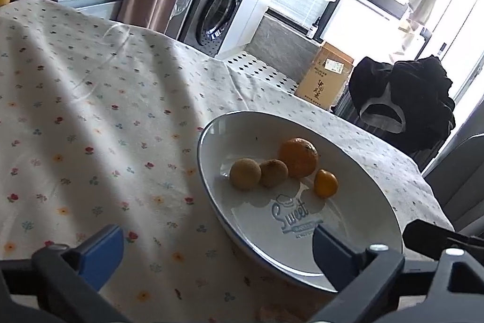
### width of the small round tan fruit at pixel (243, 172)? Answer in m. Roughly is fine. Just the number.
0.03

